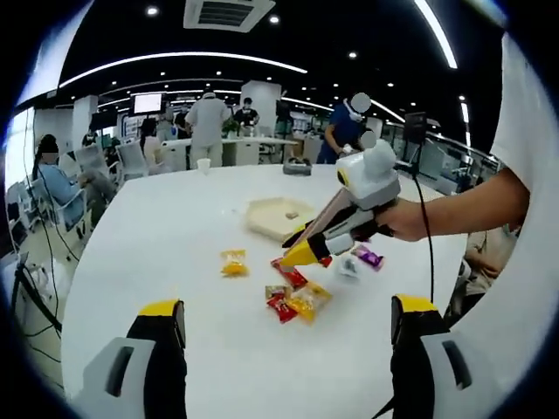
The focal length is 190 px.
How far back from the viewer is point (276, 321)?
9.85 inches

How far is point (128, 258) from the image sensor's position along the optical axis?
0.981 feet

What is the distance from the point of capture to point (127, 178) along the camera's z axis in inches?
63.11

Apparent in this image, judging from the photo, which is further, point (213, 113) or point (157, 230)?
point (213, 113)

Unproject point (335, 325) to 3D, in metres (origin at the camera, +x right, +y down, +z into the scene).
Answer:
(0.082, 0.176, 0.249)

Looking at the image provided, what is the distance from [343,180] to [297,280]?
196 millimetres

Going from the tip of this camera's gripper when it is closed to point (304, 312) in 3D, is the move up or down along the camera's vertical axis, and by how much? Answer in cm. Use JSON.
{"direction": "down", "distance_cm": 10.0}

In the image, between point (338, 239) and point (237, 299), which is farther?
point (237, 299)

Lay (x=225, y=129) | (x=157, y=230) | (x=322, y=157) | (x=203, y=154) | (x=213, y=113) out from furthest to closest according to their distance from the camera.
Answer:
(x=225, y=129) → (x=203, y=154) → (x=213, y=113) → (x=322, y=157) → (x=157, y=230)

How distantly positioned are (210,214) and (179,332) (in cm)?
48.9

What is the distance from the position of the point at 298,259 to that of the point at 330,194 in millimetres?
616

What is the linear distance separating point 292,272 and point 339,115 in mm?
1589

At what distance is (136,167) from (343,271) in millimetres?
2300

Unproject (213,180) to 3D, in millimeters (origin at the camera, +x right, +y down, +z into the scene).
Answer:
(-334, -162, 818)

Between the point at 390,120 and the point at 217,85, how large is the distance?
19.896 ft

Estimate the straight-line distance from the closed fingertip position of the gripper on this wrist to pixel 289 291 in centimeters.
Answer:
19.8

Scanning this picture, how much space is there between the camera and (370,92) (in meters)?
4.241

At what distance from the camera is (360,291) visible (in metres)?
0.316

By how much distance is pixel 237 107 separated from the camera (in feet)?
18.282

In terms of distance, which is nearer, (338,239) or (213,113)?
(338,239)

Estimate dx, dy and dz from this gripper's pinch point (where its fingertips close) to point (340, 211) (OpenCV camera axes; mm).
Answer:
(78, -54, 119)

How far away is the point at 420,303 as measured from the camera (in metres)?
0.077

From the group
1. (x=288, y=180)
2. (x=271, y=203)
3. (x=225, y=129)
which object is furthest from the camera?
(x=225, y=129)

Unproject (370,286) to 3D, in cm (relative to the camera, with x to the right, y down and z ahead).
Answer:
(17.6, 14.7, 32.8)

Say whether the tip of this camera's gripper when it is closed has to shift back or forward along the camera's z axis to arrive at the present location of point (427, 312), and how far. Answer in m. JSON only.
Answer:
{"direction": "back", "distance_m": 0.058}

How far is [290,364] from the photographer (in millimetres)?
187

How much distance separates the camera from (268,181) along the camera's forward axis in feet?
2.890
